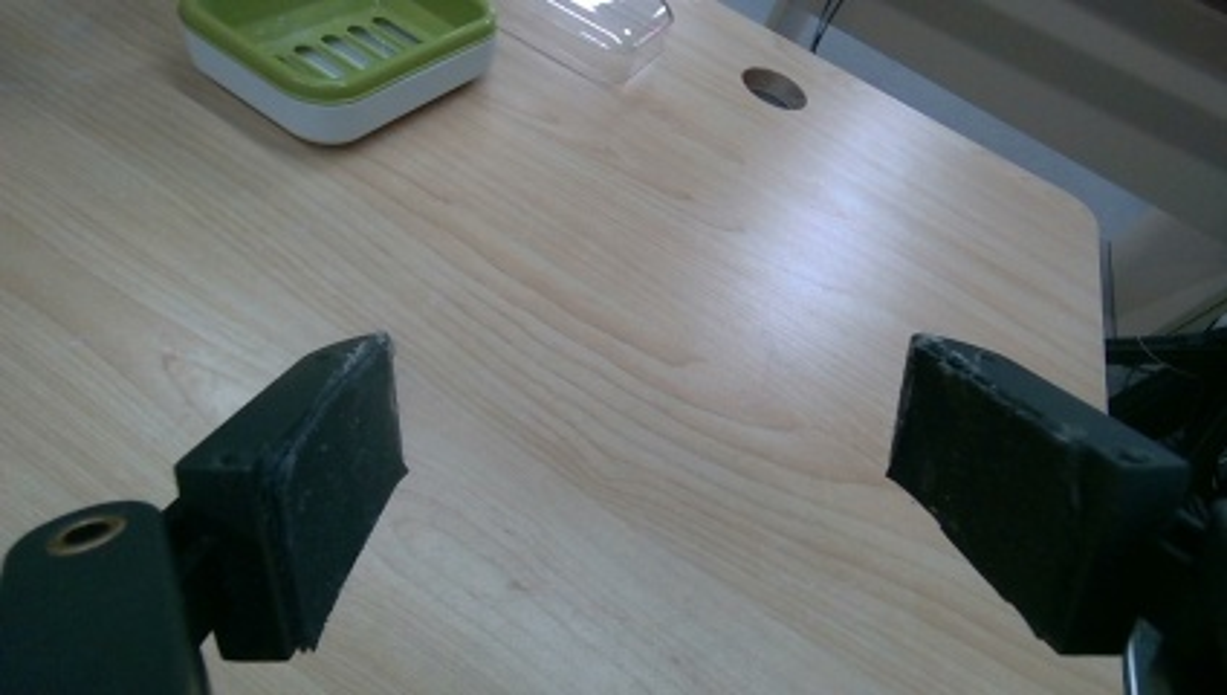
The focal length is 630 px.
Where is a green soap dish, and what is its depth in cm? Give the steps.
Pixel: (345, 79)
Edge pixels: (204, 72), (484, 72)
Apparent span = 484 - 204 = 280 px
True span ~ 12.8 cm
Distance = focal length * true span / apparent span = 630 * 12.8 / 280 = 28.8 cm
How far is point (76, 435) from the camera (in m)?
0.190
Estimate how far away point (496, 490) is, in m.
0.215
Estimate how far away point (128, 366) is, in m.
0.206
